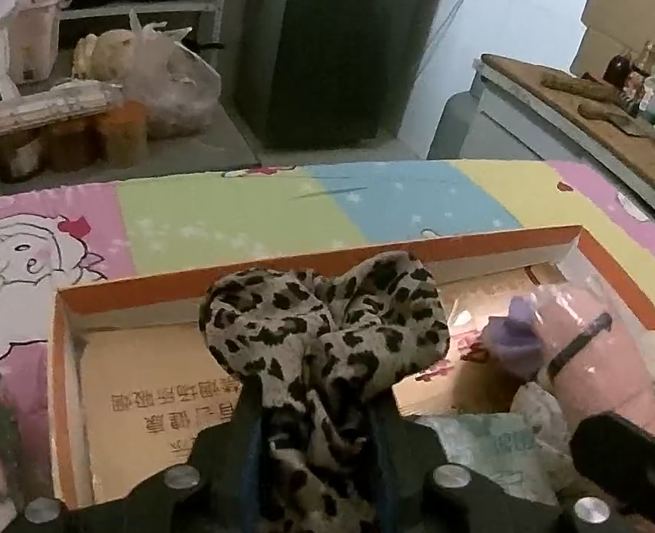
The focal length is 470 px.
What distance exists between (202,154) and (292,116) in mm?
1106

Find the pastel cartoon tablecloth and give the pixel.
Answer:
(205, 208)

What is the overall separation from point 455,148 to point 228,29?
3.811ft

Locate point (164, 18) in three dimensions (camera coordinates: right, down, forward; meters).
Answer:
(-0.633, -0.968, 1.548)

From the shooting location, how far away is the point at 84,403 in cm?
15.3

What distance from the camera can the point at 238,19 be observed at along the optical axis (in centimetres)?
180.1

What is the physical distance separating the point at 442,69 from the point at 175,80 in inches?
56.16

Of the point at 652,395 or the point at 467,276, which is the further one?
the point at 467,276

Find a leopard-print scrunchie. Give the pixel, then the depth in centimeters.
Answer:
(325, 346), 11.2 centimeters

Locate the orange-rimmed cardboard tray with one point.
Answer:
[325, 265]

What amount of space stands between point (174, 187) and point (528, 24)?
5.470 ft

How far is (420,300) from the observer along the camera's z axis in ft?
0.42

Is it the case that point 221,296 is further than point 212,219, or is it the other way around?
point 212,219

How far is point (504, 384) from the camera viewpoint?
203 millimetres

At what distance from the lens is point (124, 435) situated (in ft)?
0.49

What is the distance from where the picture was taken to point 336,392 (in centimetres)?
10.4

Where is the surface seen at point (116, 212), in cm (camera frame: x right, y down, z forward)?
(-11.9, -3.1, 24.3)

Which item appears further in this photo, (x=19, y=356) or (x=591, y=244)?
(x=591, y=244)

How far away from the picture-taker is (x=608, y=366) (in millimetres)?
114

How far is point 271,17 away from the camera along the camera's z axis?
160.7 cm
